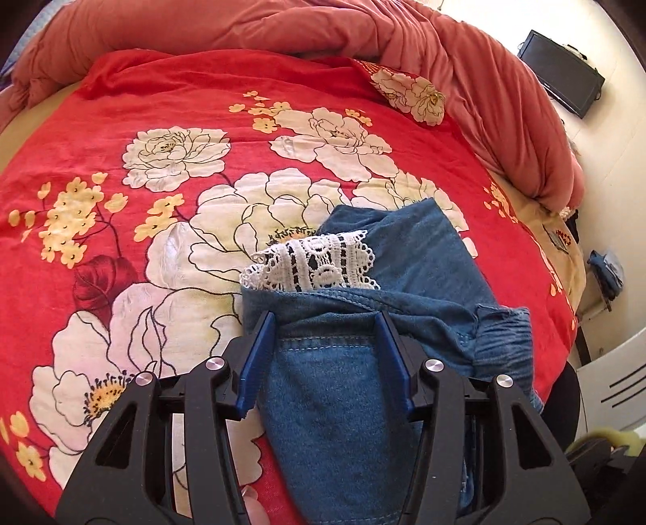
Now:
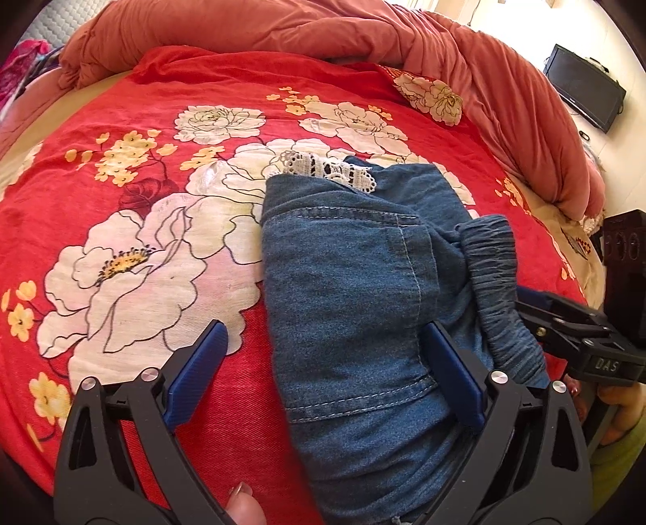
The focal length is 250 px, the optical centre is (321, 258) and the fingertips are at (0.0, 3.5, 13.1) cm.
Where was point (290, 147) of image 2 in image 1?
[264, 187]
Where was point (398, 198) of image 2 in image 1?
[400, 259]
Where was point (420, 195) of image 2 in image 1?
[423, 248]
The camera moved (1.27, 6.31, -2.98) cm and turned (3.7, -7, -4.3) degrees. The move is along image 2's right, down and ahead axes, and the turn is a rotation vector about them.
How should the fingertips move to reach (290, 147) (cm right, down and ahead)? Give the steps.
Match in image 1: (264, 187)
Lens distortion: too large to triangulate
Depth ≈ 23.1 cm
Right of the camera ≈ -3.1 cm
Down from the camera ≈ -11.1 cm
From the fingertips = (right, down, depth) − fingertips = (-3.1, -11.1, 23.1) − (0.0, 3.5, 13.1) = (-3.1, -14.6, 10.0) cm
Between the fingers? no
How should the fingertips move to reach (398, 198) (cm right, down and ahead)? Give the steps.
Match in image 1: (400, 259)
Lens distortion: small
With the camera's turn undone = (400, 259) rotated by (-3.7, 7, 4.3) degrees = (434, 283)
Parallax in y = 283 − 198 = 85 px
Pixels from centre = 283 − 258 = 25 px
Depth = (focal length × move down − pixels from centre × move ahead) / parallax = (250 × 6.31 − 25 × (-2.98)) / 85 = (1577.5 − (-74.5)) / 85 = 1652 / 85 = 19.4 cm
Right of the camera ≈ 6.3 cm
Down from the camera ≈ -5.0 cm
From the fingertips = (right, down, depth) − fingertips = (6.3, -5.0, 19.4) − (0.0, 3.5, 13.1) = (6.3, -8.5, 6.3) cm
Between the fingers? no
